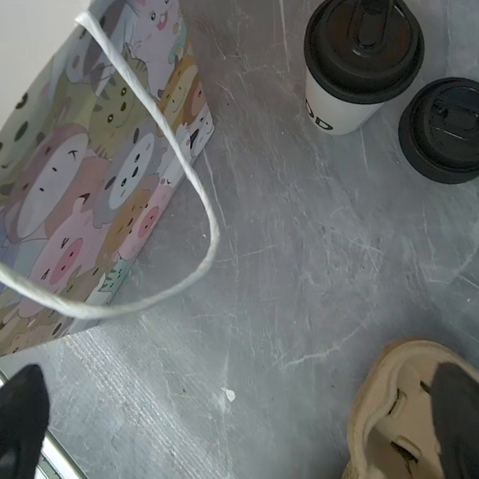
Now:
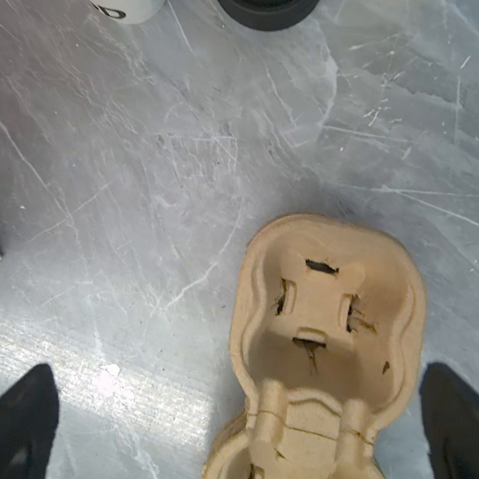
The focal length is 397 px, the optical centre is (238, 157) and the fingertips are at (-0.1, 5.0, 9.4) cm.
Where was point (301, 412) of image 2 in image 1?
out of view
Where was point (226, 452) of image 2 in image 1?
out of view
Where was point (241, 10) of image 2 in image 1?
[421, 160]
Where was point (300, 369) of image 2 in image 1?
[400, 470]
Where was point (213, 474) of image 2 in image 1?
out of view
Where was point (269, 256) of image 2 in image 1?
[403, 366]
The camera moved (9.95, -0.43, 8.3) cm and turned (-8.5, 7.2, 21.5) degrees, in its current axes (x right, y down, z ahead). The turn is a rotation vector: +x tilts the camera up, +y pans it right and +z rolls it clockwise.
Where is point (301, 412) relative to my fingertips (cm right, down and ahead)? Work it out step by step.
Match in image 1: out of view, so can't triangulate
Estimated depth ≈ 21.5 cm
Right of the camera ≈ 3.4 cm
Down from the camera ≈ 13.0 cm
Offset = (right, down, depth) − fingertips = (3.4, 13.0, 21.5) − (-0.1, 5.0, 9.4) = (3.5, 8.0, 12.1) cm
Between the fingers? no
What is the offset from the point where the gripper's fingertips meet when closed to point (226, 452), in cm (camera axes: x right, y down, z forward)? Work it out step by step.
Match in image 1: out of view, so can't triangulate
Estimated depth ≈ 21.2 cm
Right of the camera ≈ -0.6 cm
Down from the camera ≈ 14.8 cm
Offset = (right, down, depth) − fingertips = (-0.6, 14.8, 21.2) − (-0.1, 5.0, 9.4) = (-0.5, 9.8, 11.8) cm
Between the fingers? no
